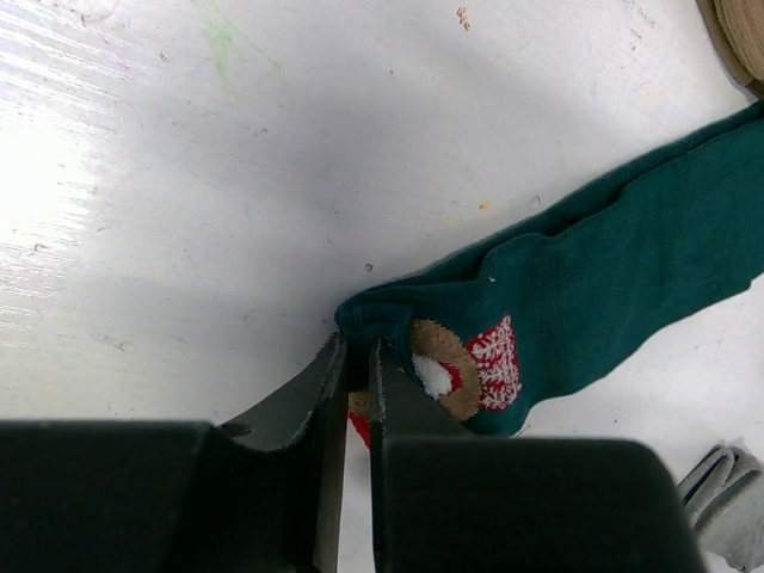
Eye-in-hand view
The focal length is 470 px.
Compared with the fingertips, the dark teal fabric sock at pixel column 597, row 275 sits off to the side by 9 cm right.
Ignoring sideways offset, the dark teal fabric sock at pixel column 597, row 275 is ahead of the fingertips along the gripper's pointing direction by 3 cm.
